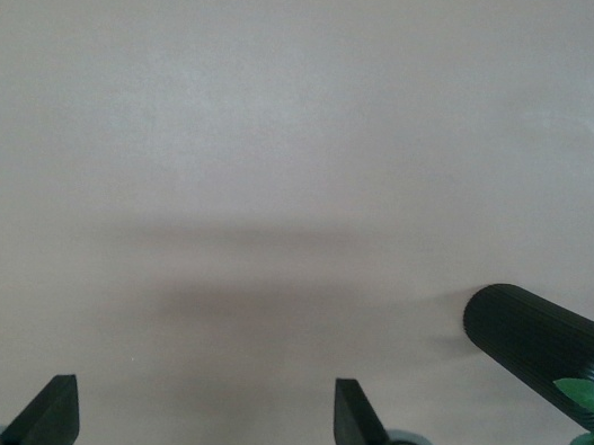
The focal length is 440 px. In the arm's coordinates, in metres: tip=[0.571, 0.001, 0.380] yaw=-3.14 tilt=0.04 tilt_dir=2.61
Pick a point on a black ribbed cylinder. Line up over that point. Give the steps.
Black ribbed cylinder: pixel (538, 339)
Going straight down, the gripper lands at: (218, 234)
Error right in the picture: about 0.335 m
Error up in the picture: about -0.100 m
Picture right, in the arm's axes = (cos(yaw), sin(yaw)) = (cos(-3.14), sin(-3.14)) = (-1.000, -0.002)
Picture up, in the arm's axes = (-sin(yaw), cos(yaw)) = (0.002, -1.000)
Move = error right * picture right + error up * picture up = 0.335 * (-1.000, -0.002) + (-0.100) * (0.002, -1.000) = (-0.335, 0.099) m
New position = tip + move = (0.571, 0.001) + (-0.335, 0.099) = (0.236, 0.100) m
Distance to move = sqrt((-0.335)^2 + 0.099^2) = 0.349 m
Lined up before the move (within 0.02 m)? 0.349 >= 0.02, so no
